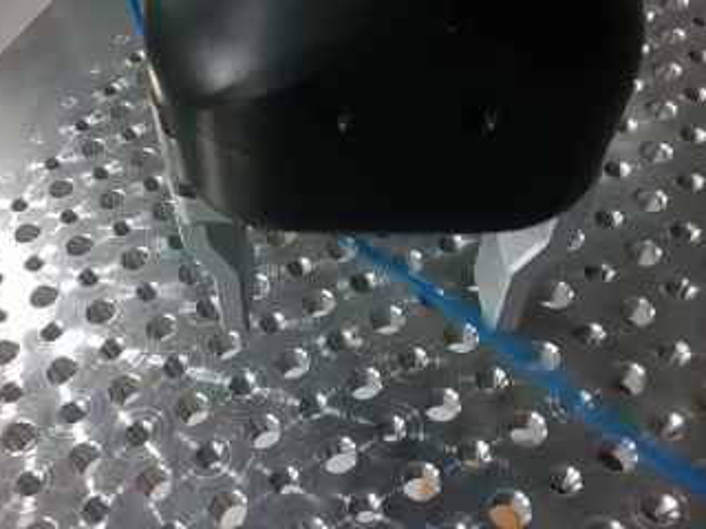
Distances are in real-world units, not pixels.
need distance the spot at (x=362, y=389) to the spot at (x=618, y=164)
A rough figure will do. That's roughly 0.11 m.
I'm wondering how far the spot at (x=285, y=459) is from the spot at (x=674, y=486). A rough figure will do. roughly 0.09 m
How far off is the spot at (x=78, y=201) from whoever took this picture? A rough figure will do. Approximately 0.22 m.
